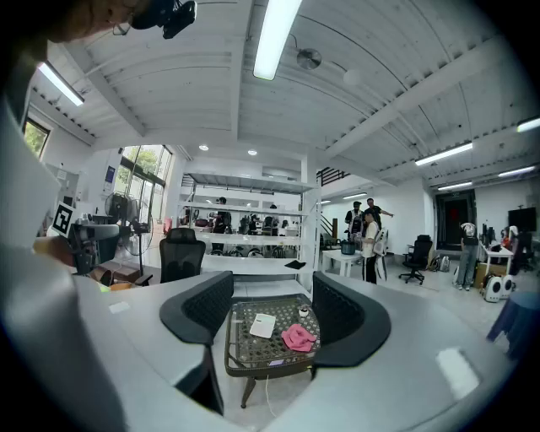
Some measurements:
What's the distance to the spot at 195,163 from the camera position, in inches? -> 256.4 in, roughly.
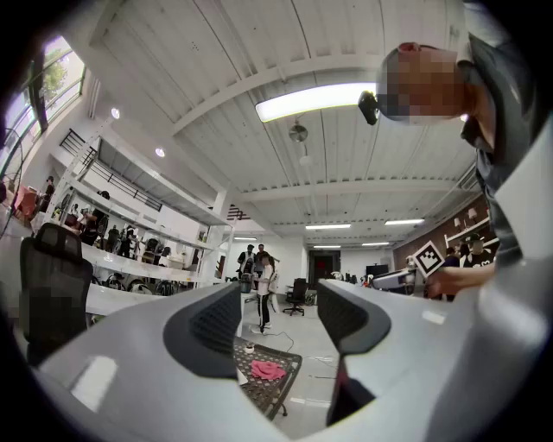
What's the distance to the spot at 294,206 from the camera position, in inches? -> 133.5 in, roughly.
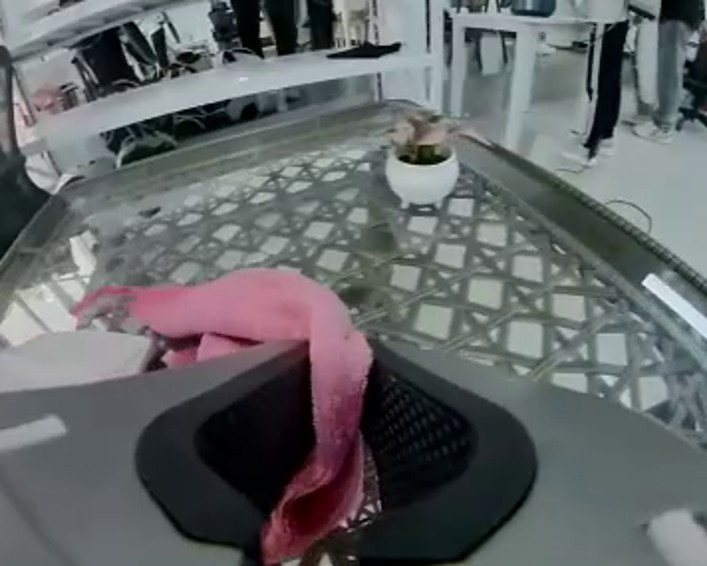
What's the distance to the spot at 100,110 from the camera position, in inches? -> 33.9 in, roughly.
